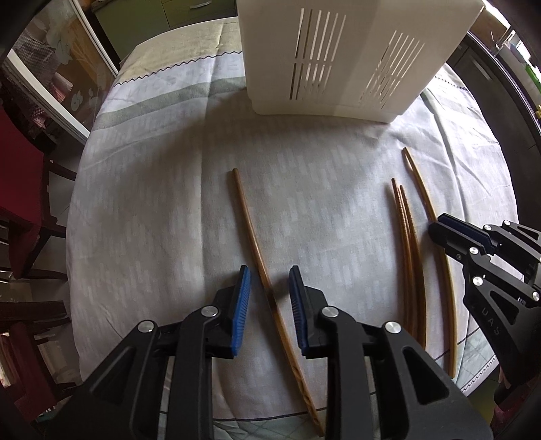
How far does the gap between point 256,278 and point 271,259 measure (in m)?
0.016

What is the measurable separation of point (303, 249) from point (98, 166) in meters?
0.198

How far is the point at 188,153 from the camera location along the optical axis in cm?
14.6

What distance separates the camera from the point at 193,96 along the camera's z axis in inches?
6.24

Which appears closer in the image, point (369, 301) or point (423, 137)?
point (369, 301)

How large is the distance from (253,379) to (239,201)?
0.412 ft

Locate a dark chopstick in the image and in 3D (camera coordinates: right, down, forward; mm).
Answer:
[251, 237], at (-11, 10, 133)

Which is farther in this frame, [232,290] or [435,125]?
[435,125]

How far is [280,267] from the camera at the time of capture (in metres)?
0.130

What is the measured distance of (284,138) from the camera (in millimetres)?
149

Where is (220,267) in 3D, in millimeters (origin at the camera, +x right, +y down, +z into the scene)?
(-31, 29, 130)

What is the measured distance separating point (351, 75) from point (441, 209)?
0.445 ft

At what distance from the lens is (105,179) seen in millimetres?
141

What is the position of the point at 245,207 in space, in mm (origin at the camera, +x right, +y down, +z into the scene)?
(-15, -9, 136)

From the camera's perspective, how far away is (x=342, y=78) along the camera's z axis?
0.354 feet

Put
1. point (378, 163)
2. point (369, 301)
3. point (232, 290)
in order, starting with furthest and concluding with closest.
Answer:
point (378, 163)
point (369, 301)
point (232, 290)

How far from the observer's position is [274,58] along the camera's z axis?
96 millimetres

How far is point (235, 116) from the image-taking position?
153mm
